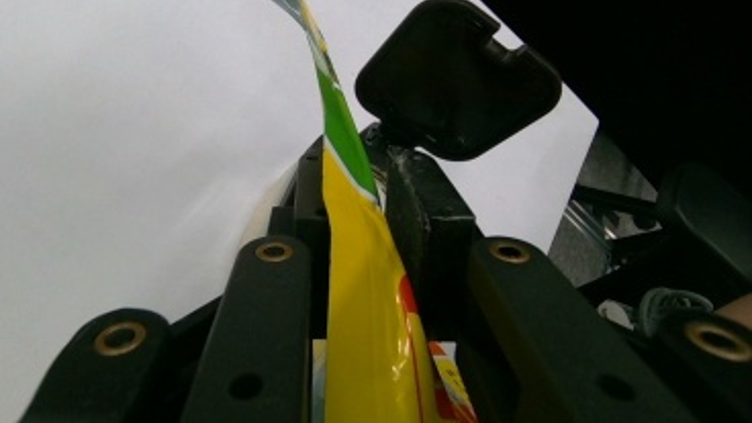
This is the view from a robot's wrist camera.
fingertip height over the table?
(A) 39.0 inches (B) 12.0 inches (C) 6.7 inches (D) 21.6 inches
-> C
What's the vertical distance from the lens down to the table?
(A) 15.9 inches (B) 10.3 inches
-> B
